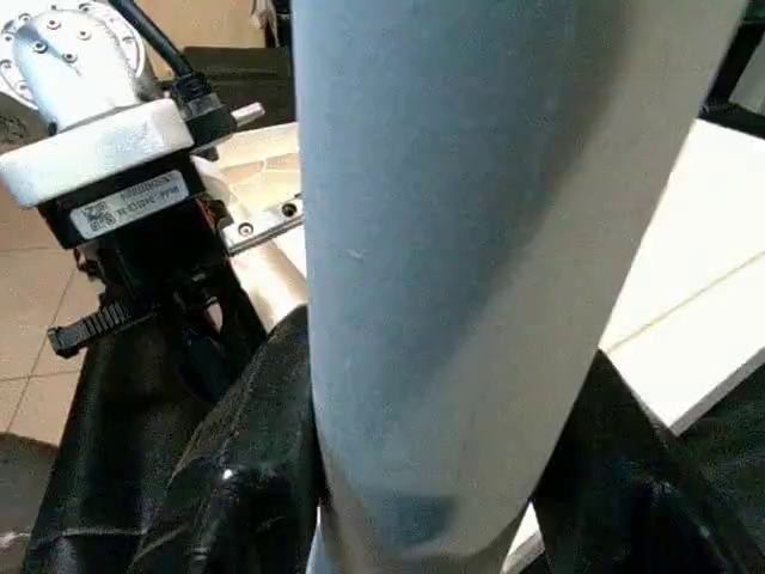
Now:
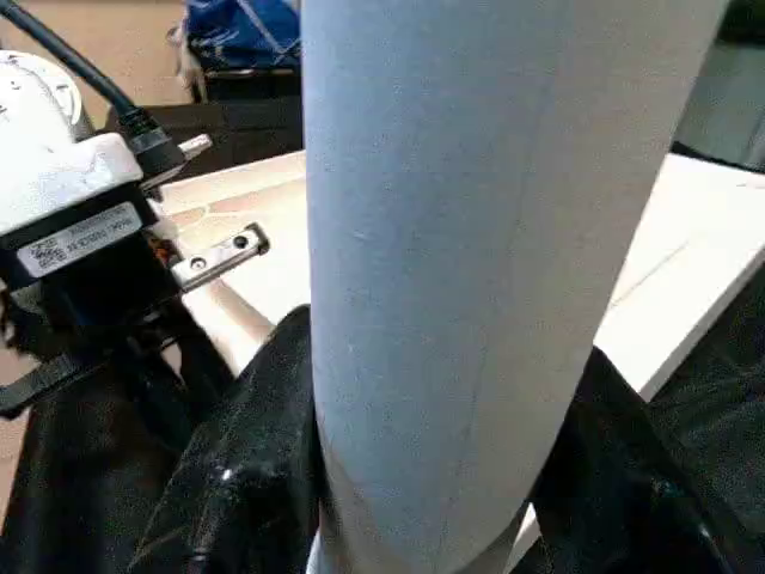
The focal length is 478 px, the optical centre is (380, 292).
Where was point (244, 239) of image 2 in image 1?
[293, 207]
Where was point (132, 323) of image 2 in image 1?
[178, 282]
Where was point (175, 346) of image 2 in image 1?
[217, 306]
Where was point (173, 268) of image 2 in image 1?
[222, 231]
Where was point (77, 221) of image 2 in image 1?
[127, 186]
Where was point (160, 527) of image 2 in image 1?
on the gripper
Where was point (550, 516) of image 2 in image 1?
on the gripper
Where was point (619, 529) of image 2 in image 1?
on the gripper
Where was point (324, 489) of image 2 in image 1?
on the gripper
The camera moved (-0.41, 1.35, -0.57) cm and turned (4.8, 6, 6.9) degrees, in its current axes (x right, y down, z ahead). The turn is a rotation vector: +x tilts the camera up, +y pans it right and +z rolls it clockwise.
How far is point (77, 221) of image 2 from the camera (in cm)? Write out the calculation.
Match in image 1: (127, 186)
Lens distortion: small
Without the rotation = (127, 186) rotated by (-4.8, -6, -6.9) degrees = (53, 257)
Shift in y = 257 - 221 = 36 px
Pixels from centre = 257 - 292 = -35 px
Depth = (focal length * move down - pixels from centre * move ahead) / shift = (478 * 1.35 - (-35) * (-0.57)) / 36 = (645.3 - 19.95) / 36 = 625.35 / 36 = 17.4 cm
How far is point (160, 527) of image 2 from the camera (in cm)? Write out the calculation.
Match in image 1: it moves with the camera, so can't triangulate
Depth by eye ≈ 5.3 cm
